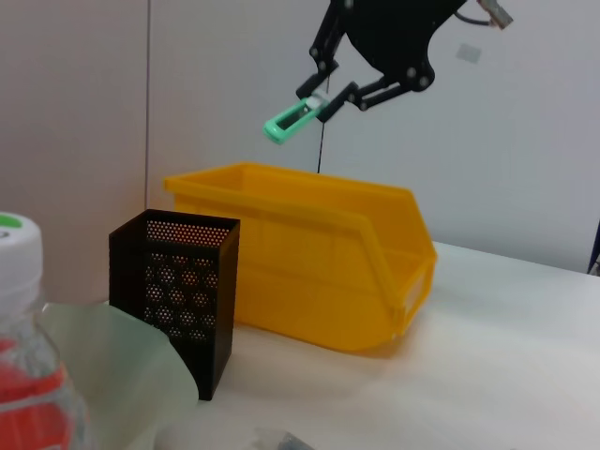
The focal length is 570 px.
1. From the camera, how far is the spot at pixel (143, 387)?
Roughly 328 mm from the viewpoint.
2. Please verify whether the lens is less than 600 mm from the spot at pixel (149, 379). Return a boolean.
True
3. Is the spot at pixel (337, 410) more remote from the camera than the spot at pixel (521, 74)? Return a boolean.
False
4. Of the spot at pixel (504, 382) and the spot at pixel (282, 422), which one is farther from the camera?
The farther one is the spot at pixel (504, 382).
5. Estimate how far from the lens the spot at pixel (336, 368) is.
Around 444 mm.
6. How much distance lies between the spot at pixel (282, 422) and the spot at pixel (336, 368), point to point?
approx 85 mm
7. Estimate the distance that separates the spot at pixel (504, 382) and the spot at pixel (337, 410).
That's roughly 147 mm.
8. I want to know how far the spot at pixel (149, 379) is from the spot at pixel (143, 387).
About 6 mm.
